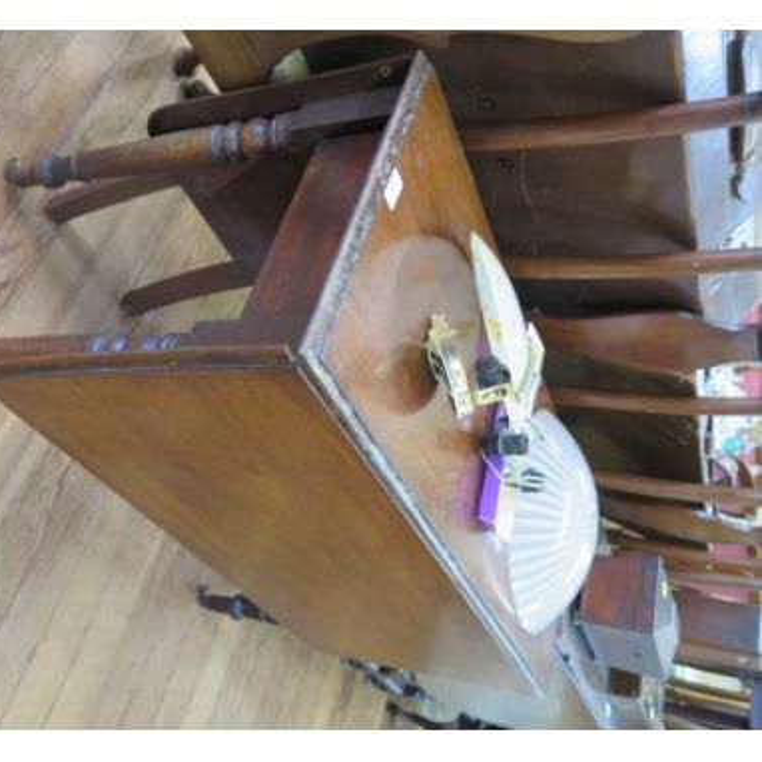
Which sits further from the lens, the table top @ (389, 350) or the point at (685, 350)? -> The point at (685, 350)
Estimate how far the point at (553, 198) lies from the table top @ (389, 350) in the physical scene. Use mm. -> 481 millimetres
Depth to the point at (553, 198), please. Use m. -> 1.604 metres
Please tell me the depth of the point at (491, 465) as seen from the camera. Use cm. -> 153.5 centimetres
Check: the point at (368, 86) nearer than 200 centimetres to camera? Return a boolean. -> True
